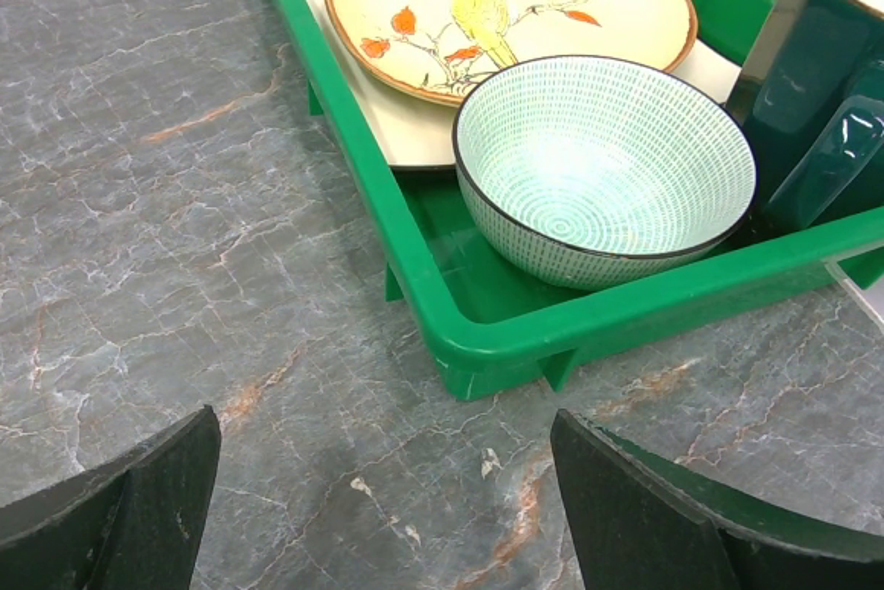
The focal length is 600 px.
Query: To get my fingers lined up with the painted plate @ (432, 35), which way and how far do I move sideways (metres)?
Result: Right: 0.025 m.
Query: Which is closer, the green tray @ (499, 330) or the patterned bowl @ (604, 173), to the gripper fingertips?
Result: The green tray.
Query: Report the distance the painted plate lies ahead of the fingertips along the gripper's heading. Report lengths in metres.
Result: 0.256 m.
